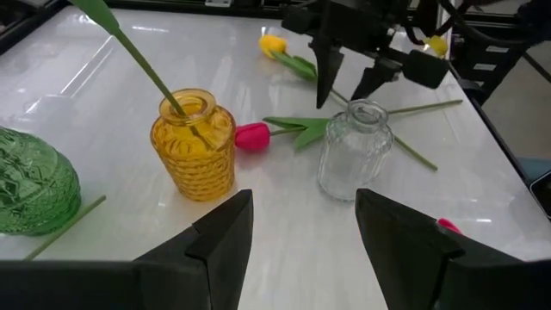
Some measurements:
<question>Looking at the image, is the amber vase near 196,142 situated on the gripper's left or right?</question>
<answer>Left.</answer>
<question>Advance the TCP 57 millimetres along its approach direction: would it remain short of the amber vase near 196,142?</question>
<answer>Yep.</answer>
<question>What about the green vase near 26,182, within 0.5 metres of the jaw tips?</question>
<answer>Yep.</answer>
